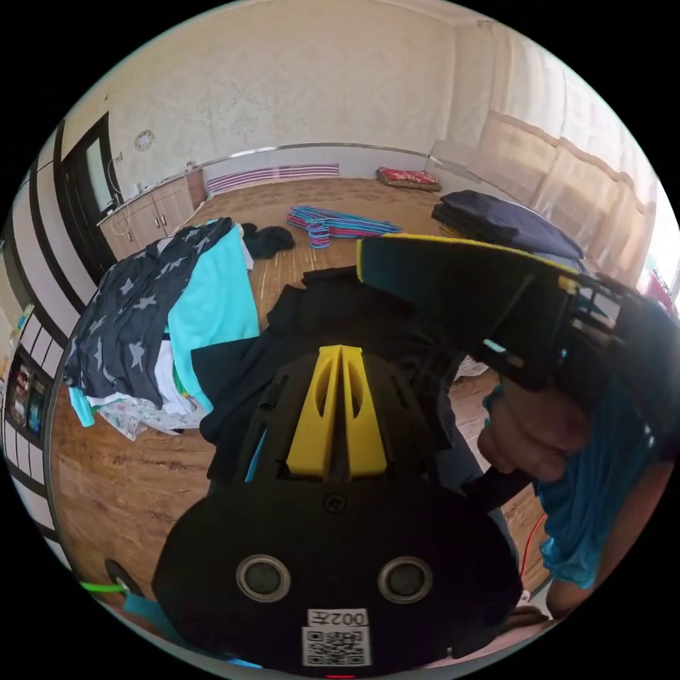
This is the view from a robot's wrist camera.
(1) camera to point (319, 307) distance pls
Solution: I'd estimate 494 mm.
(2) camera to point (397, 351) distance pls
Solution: I'd estimate 441 mm.
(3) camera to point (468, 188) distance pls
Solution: I'd estimate 1471 mm.
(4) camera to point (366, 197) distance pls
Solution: I'd estimate 1358 mm.
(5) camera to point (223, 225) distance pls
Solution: I'd estimate 590 mm.
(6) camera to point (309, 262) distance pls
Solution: I'd estimate 696 mm.
